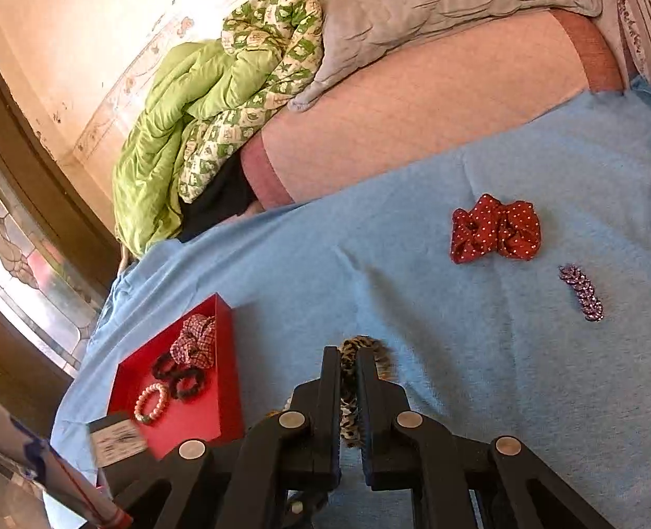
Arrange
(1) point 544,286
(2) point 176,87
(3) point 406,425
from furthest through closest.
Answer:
(2) point 176,87 > (1) point 544,286 > (3) point 406,425

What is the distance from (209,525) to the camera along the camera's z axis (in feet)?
0.170

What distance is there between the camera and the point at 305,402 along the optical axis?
87 millimetres

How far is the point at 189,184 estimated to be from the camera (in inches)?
28.00

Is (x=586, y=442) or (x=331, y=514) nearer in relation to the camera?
(x=586, y=442)

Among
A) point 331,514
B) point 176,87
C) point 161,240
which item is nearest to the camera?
point 331,514

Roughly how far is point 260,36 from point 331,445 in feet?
2.105

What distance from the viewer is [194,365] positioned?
0.361m

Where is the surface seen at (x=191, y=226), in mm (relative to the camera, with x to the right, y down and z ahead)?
(-341, -98, 760)

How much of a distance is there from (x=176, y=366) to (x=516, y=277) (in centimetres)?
43.1

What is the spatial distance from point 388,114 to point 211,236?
1.428 ft

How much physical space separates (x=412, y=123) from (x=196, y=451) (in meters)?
0.552

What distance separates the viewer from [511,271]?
249 millimetres

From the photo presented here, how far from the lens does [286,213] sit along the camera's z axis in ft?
2.057

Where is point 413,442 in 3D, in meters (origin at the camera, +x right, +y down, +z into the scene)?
(0.022, 0.045, 0.069)

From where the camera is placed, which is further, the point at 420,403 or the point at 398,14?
the point at 398,14

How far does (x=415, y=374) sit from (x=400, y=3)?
56.5cm

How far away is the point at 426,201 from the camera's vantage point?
40.0 cm

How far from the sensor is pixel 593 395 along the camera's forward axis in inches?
5.43

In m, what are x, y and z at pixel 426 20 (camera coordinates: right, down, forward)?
(0.165, -0.419, 0.408)

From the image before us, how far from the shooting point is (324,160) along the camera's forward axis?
0.581m

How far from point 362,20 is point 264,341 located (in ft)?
1.741

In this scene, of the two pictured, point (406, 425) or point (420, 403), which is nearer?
point (406, 425)
